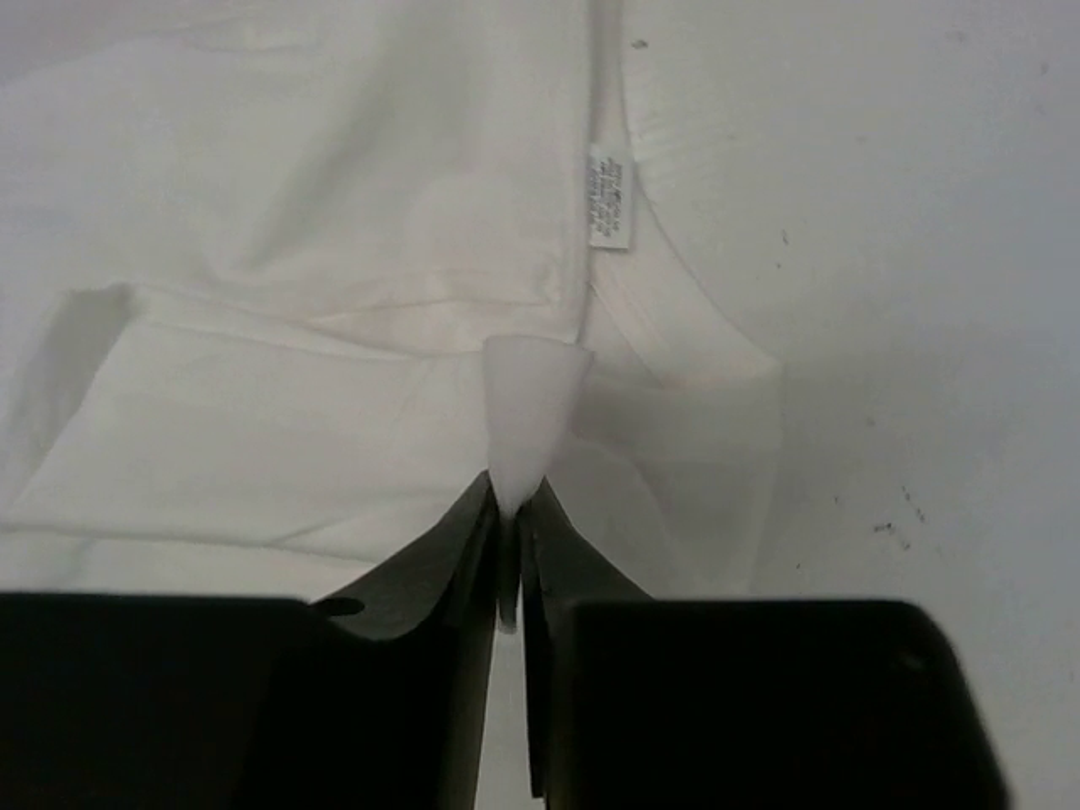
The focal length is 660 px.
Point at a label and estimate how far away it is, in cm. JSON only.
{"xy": [608, 198], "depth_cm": 20.7}
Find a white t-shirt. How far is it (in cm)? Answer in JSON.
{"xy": [323, 221], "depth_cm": 21.0}
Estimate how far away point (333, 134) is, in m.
0.206
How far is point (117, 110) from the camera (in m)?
0.206
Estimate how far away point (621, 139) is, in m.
0.204
